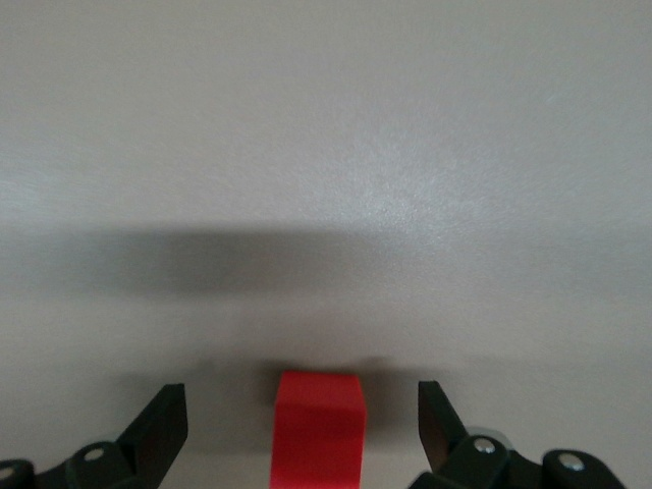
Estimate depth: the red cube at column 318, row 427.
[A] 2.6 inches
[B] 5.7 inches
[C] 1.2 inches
[B] 5.7 inches
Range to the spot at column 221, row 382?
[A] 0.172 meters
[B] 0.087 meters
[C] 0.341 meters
[A] 0.172 meters
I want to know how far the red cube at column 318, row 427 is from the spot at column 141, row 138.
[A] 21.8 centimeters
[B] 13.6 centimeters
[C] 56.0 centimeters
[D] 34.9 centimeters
[B] 13.6 centimeters
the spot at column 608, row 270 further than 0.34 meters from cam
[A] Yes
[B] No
[B] No
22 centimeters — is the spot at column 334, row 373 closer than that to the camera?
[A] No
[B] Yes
[B] Yes
